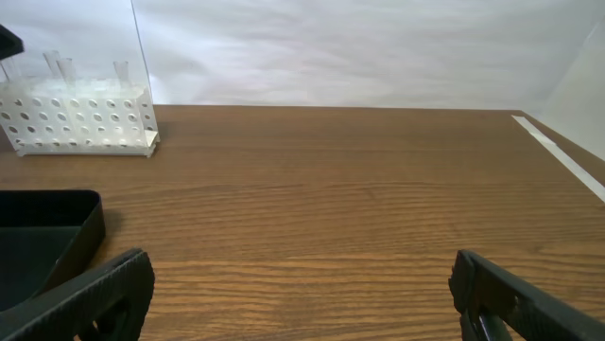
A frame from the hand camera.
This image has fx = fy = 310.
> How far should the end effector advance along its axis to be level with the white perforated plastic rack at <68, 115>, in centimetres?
approximately 27.9 cm
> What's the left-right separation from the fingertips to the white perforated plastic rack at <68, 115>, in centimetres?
31.7 cm left
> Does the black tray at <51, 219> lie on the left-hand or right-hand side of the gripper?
left
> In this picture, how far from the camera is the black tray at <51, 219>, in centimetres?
approximately 31.2 cm
